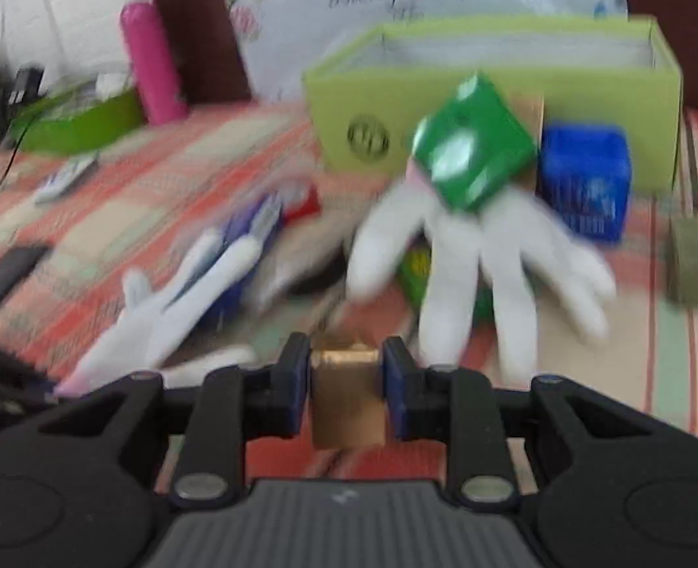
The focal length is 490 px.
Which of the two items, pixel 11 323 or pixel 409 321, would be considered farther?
pixel 11 323

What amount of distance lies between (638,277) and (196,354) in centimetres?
25.6

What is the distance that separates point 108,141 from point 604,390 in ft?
2.311

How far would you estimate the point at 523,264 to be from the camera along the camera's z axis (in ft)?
0.847

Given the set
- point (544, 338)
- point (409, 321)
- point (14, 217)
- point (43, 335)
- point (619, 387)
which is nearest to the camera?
point (619, 387)

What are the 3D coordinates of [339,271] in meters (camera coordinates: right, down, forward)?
(-0.006, -0.008, 0.294)

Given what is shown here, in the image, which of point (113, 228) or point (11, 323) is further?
point (113, 228)

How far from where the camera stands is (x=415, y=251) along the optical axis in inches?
10.01

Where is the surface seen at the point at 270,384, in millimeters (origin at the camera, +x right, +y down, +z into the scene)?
(-16, 22, 101)

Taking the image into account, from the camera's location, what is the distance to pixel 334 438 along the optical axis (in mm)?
120

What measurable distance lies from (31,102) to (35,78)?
5.1 cm

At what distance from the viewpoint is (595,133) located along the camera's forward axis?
10.42 inches

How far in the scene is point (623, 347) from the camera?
0.213 m

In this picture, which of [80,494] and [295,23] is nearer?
[80,494]

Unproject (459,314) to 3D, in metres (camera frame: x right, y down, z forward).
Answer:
(0.051, 0.015, 0.221)

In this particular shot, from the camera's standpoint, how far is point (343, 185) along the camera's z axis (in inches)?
15.30

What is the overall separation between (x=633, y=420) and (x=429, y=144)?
0.788 ft

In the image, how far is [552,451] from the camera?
74 millimetres

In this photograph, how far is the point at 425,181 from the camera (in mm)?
283

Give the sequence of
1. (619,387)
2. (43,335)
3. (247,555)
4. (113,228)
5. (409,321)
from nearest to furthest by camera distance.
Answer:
1. (247,555)
2. (619,387)
3. (409,321)
4. (43,335)
5. (113,228)

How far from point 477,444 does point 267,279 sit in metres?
0.216

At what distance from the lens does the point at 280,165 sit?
44.5 centimetres

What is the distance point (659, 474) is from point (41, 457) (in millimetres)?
88
